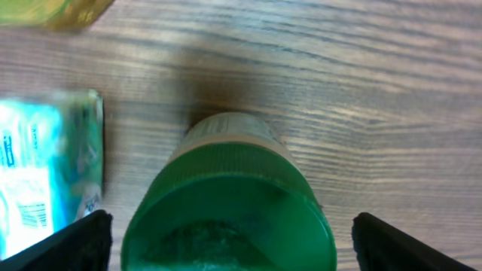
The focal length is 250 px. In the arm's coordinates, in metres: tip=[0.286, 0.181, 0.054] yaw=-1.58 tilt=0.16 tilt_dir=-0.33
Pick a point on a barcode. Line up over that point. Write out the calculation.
Barcode: pixel (32, 211)
Spot straight below the gripper: (234, 162)
Offset right in the image: about -0.088 m
Offset up in the image: about -0.003 m
Image right, in the arm's axes = (cos(yaw), sin(yaw)) = (cos(-1.58), sin(-1.58)) = (-0.009, -1.000)
Image up, in the arm's axes = (-sin(yaw), cos(yaw)) = (1.000, -0.009)
Move = offset right * image right + offset up * image up = -0.088 * (-0.009, -1.000) + (-0.003) * (1.000, -0.009) = (-0.002, 0.088) m
Goal = tip + move = (0.286, 0.181) + (-0.002, 0.088) = (0.284, 0.269) m
Distance to move = sqrt((-0.002)^2 + 0.088^2) = 0.088 m
Already lined up (within 0.02 m)? 0.088 >= 0.02, so no
